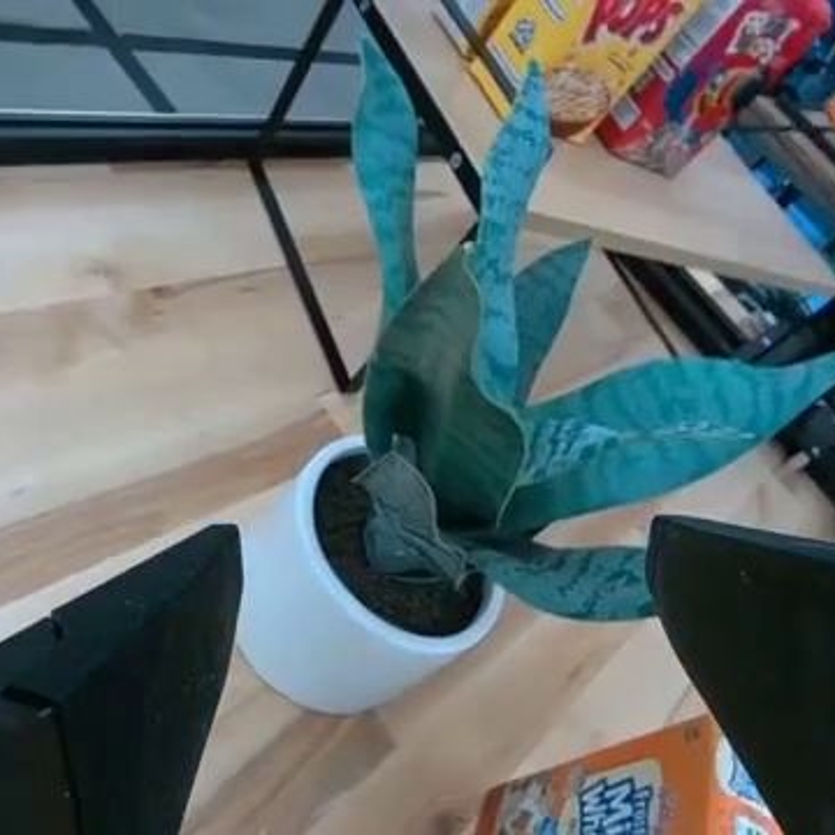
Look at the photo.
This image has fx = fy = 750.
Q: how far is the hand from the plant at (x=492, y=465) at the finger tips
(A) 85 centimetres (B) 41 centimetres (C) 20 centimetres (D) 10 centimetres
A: D
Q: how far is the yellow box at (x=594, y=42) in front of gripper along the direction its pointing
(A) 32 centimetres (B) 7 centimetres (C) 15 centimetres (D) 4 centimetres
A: A
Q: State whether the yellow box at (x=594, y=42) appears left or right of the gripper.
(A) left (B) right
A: B
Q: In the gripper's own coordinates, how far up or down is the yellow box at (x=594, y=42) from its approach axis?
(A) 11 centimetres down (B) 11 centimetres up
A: B
